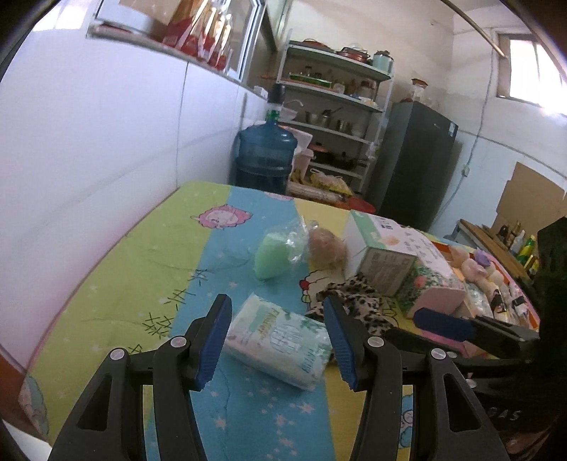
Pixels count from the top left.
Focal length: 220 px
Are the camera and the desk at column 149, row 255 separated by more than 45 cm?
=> no
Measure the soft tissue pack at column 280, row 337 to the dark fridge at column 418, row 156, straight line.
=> 208 cm
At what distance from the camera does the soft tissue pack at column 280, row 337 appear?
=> 15 cm
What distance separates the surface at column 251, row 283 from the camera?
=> 22 cm
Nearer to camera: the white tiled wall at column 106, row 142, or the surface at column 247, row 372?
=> the surface at column 247, row 372
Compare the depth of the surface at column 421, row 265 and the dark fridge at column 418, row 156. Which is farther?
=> the dark fridge at column 418, row 156
